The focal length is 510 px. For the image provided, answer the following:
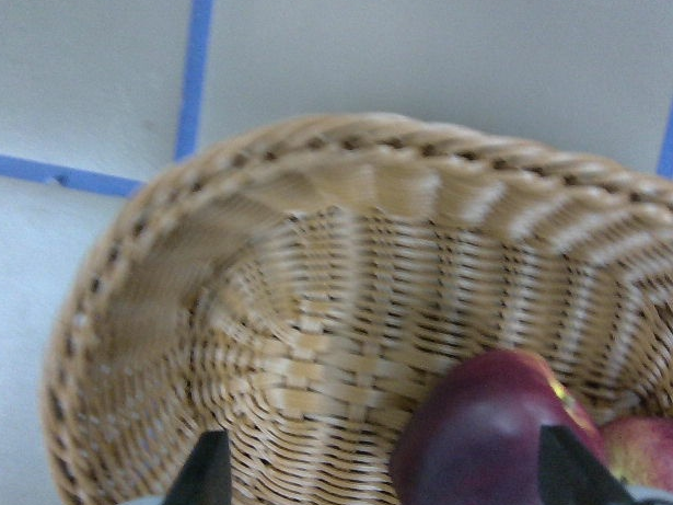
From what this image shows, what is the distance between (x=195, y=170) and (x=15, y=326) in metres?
0.155

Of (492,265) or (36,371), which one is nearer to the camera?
(492,265)

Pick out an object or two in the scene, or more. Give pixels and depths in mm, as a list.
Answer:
- maroon apple (484, 442): 196 mm

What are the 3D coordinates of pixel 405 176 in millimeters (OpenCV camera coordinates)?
(26, -29, 192)

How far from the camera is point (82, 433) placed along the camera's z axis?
19.9cm

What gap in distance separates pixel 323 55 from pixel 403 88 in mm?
41

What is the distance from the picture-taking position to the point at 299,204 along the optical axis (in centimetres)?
22.1

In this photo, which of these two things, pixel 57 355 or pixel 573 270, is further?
pixel 573 270

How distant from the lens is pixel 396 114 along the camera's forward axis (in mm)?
247

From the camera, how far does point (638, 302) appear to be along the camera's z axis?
0.248 meters

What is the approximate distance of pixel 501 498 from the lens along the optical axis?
0.637 feet

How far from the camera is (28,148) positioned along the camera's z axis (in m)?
0.247

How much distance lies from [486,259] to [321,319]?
84mm

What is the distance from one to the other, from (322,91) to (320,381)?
14.1 centimetres

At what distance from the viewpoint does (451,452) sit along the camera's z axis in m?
0.203

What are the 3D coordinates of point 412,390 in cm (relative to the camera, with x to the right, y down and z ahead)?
(3.7, 6.8, 25.2)

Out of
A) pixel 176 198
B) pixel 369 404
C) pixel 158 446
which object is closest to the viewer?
pixel 176 198

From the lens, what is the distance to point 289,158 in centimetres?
17.7
